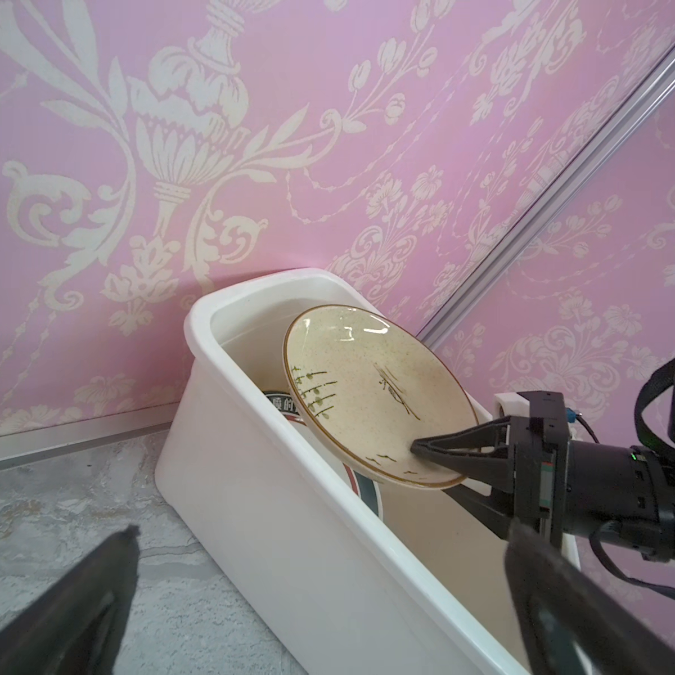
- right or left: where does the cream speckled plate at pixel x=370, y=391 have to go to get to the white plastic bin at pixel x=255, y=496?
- left
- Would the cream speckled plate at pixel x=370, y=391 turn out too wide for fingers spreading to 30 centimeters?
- no
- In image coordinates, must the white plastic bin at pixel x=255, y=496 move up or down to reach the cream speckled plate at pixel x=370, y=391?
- up
